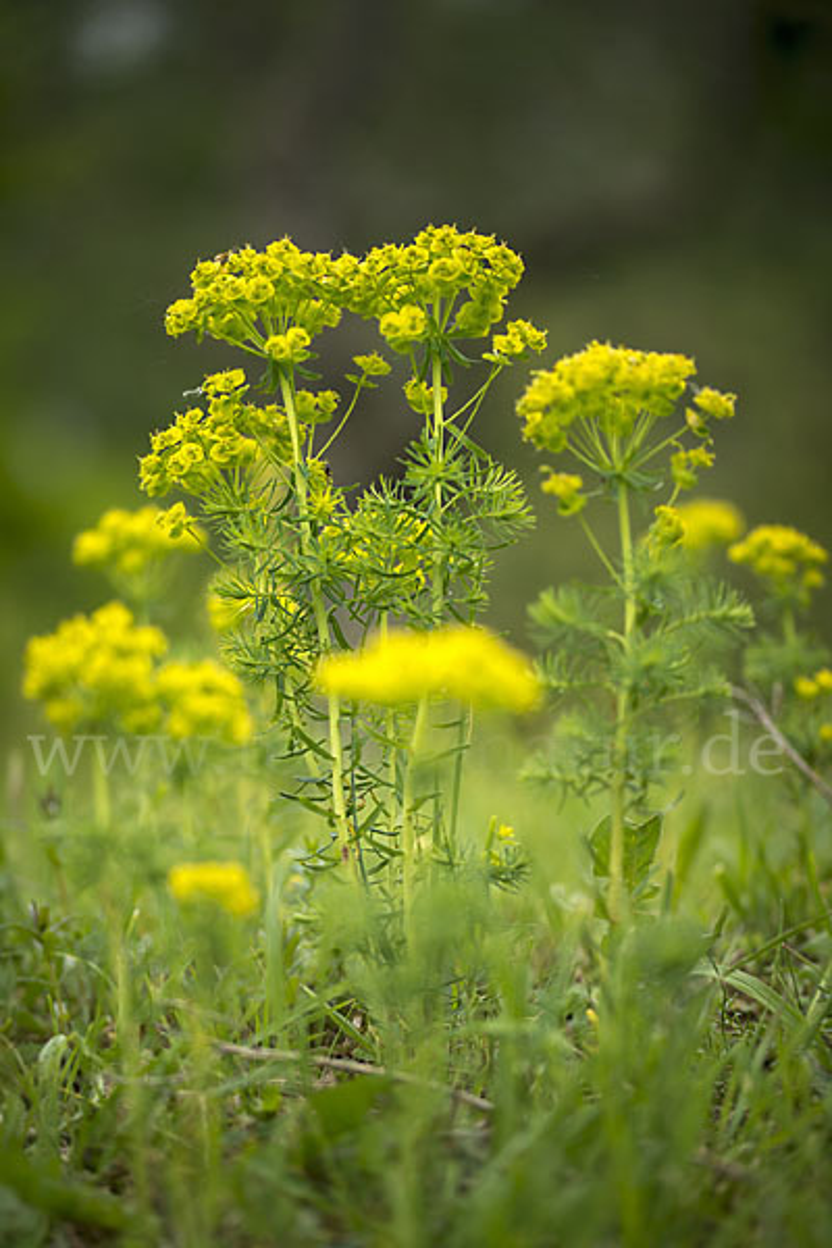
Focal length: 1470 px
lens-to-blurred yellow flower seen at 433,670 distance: 43.0cm
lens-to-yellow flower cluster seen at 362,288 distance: 51.3cm
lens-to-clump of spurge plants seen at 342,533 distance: 51.3cm
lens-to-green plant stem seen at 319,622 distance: 51.8cm
